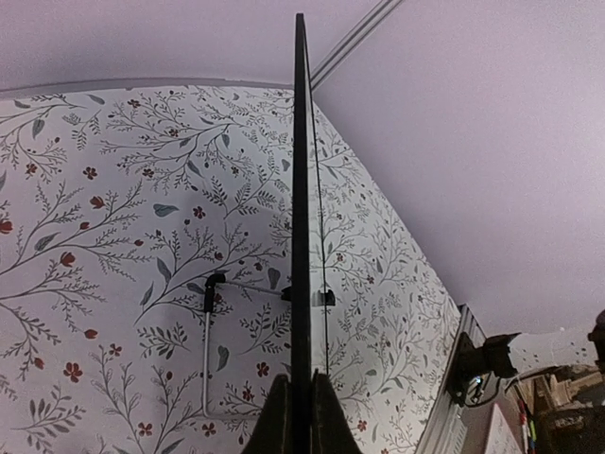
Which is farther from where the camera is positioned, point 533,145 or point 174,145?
point 533,145

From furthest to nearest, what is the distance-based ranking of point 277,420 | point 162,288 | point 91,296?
point 162,288 → point 91,296 → point 277,420

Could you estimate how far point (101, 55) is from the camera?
0.352 m

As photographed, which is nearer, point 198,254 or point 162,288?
point 162,288

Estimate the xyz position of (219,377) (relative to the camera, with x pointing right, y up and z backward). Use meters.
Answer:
(-0.080, -0.156, -0.292)

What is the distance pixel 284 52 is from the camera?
628 millimetres

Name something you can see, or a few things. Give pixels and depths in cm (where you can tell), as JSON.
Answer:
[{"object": "whiteboard", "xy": [301, 189], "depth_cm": 12.2}, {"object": "bent wire stand", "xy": [206, 350]}]

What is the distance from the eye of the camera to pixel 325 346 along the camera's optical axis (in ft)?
1.309

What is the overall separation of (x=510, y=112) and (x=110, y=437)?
2.772ft

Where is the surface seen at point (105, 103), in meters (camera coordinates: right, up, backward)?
(-0.263, 0.162, -0.363)

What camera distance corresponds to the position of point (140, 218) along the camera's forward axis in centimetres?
32.6

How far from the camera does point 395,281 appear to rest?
0.593 m

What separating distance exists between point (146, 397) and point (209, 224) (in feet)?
0.708

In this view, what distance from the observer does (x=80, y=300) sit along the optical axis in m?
0.242

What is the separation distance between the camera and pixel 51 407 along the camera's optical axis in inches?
6.96

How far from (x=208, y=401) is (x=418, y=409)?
360 millimetres

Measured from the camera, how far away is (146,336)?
26.7 cm

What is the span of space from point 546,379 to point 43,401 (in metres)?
1.644
